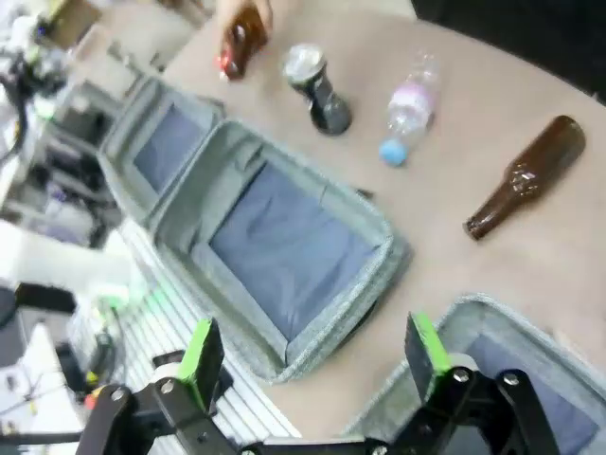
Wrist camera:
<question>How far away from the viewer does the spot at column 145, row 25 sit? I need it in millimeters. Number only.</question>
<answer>1844</answer>
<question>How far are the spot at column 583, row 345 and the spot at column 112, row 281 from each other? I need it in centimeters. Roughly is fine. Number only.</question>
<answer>90</answer>
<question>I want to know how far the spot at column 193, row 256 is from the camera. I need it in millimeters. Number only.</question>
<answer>509</answer>
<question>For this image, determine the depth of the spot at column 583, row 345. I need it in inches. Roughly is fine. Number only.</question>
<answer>11</answer>
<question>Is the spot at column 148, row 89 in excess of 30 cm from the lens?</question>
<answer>yes</answer>
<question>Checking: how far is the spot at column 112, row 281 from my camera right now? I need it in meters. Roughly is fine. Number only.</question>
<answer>0.74</answer>
